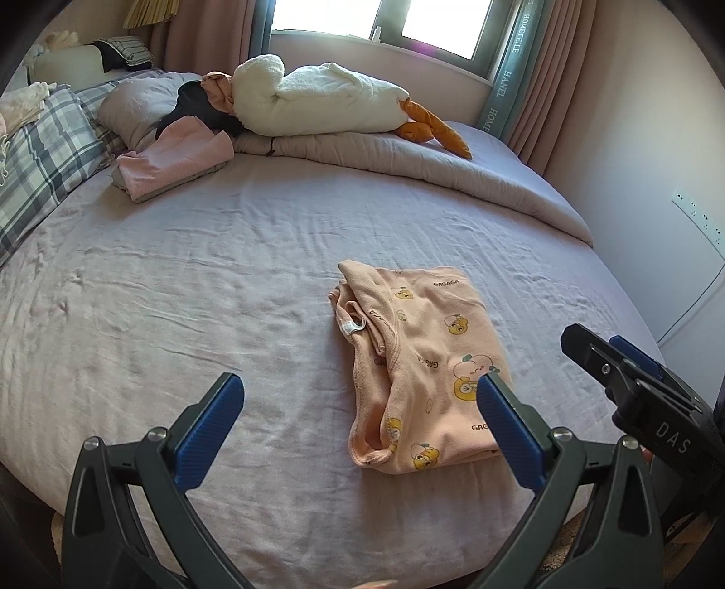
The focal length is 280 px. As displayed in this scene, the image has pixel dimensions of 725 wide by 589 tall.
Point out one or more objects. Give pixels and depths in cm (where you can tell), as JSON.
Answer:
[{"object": "wall", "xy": [635, 158]}, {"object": "lilac bedsheet", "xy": [181, 281], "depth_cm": 28.3}, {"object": "rolled quilt", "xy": [453, 172], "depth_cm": 64.0}, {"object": "small peach garment", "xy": [426, 362], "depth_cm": 24.3}, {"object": "white plush goose", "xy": [316, 102], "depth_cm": 53.0}, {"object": "folded pink garment", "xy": [177, 158], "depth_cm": 40.9}]

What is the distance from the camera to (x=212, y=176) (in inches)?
19.00

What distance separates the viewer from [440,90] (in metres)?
1.15

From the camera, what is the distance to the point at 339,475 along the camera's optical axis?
0.18m

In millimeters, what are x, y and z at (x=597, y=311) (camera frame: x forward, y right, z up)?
(458, 524, -34)

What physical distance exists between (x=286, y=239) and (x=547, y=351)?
41.6cm

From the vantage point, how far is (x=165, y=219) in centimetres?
35.5

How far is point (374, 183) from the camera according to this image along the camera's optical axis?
597 mm

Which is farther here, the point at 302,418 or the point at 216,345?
the point at 216,345

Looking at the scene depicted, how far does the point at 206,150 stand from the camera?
44.8cm

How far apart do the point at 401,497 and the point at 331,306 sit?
0.21 m

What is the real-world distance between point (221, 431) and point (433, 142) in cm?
99.4

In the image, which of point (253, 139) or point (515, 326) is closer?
point (515, 326)

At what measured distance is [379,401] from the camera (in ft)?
0.62

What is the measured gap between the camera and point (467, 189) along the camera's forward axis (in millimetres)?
670

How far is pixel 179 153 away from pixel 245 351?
468 mm

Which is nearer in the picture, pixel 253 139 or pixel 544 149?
pixel 253 139

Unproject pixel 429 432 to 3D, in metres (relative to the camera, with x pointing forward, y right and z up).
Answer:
(0.206, 0.055, -0.112)
